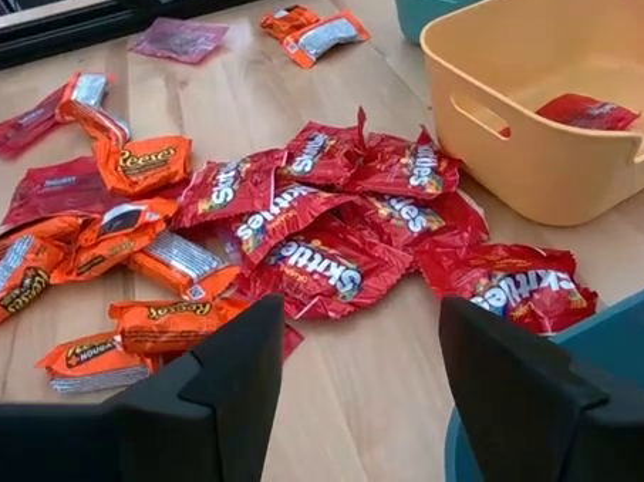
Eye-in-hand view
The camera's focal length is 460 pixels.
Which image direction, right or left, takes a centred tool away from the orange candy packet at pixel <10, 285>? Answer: right
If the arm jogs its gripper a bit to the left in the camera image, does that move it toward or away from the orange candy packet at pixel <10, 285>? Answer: toward
